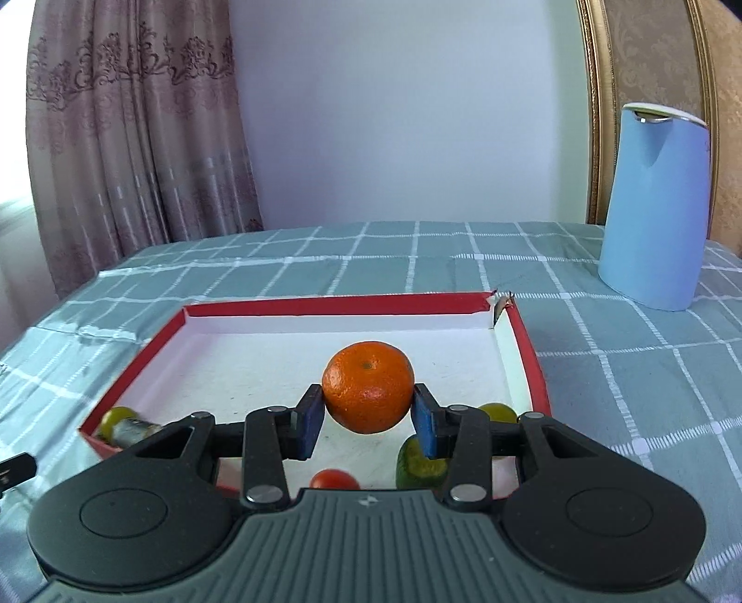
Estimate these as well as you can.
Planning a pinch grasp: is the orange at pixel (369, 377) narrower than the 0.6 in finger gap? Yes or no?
No.
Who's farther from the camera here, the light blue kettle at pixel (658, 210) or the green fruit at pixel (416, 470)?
The light blue kettle.
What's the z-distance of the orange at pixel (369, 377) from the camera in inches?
Approx. 4.6 in.
